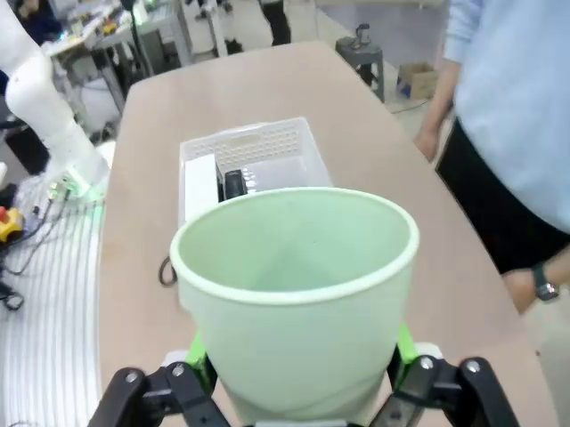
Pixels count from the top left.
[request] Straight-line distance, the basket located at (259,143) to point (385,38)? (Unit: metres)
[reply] 2.481 m
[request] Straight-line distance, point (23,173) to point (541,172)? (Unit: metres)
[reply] 2.525 m
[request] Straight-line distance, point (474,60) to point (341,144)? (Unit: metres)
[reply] 0.283 m
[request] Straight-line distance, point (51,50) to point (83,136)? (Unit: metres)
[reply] 1.685 m
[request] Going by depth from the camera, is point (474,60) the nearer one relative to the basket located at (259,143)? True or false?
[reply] True
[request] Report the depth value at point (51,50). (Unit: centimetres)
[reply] 155.5 cm
